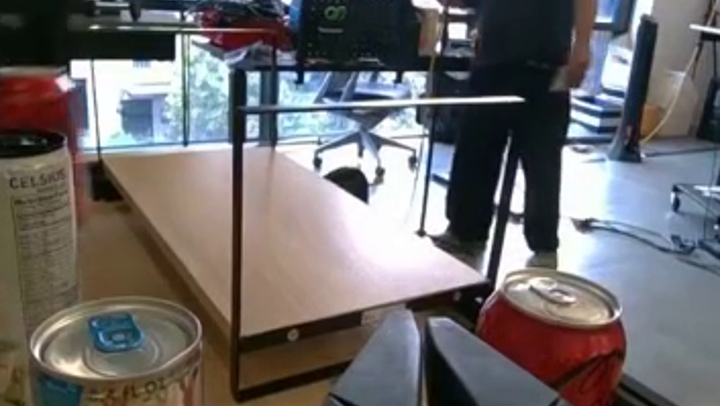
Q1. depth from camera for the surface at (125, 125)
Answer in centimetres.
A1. It's 356.4 cm away.

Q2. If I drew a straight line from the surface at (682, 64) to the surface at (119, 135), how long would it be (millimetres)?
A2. Roughly 3943 mm in a straight line.

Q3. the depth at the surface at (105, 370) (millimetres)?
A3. It's about 197 mm away.

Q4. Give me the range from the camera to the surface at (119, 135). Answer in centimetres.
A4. Its depth is about 357.7 cm.

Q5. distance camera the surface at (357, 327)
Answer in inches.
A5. I'd estimate 16.9 in.

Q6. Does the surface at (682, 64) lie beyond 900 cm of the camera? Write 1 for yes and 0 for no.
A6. 0

